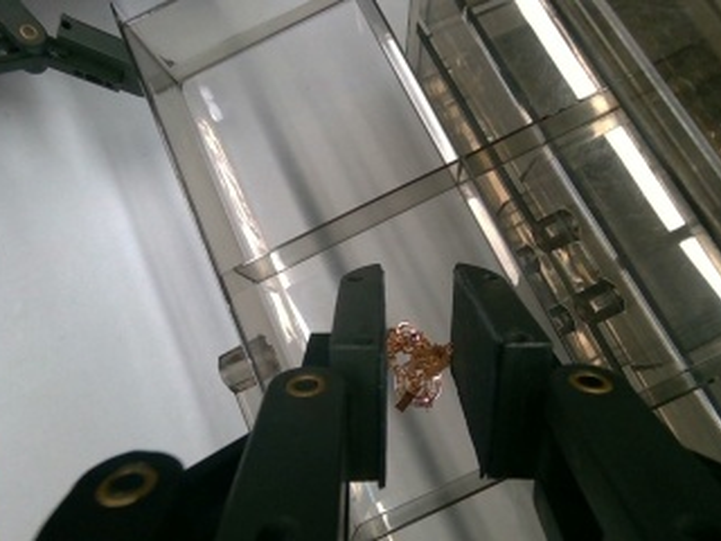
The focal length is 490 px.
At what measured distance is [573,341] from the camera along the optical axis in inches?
6.81

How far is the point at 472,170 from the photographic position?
0.20m

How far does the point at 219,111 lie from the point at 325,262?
8.8 centimetres

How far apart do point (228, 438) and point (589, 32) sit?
0.18 metres

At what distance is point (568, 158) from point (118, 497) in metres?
0.13

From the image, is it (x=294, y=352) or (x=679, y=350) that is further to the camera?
(x=294, y=352)

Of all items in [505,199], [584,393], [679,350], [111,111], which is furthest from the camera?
[111,111]

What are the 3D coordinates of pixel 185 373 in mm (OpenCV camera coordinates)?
(-69, 41, 196)

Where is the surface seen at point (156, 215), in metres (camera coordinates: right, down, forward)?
(-0.088, -0.024, 0.214)

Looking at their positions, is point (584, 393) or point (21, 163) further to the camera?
point (21, 163)

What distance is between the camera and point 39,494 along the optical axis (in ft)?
0.62

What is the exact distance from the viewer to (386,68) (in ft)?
0.75

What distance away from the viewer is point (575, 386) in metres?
0.07

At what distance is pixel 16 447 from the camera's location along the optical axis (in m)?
0.19

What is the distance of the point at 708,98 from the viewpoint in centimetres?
20.5

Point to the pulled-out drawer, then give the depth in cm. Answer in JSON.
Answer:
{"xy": [239, 204], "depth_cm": 21.3}

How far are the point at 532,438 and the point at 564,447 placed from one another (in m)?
0.01

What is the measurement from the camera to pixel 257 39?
234 mm
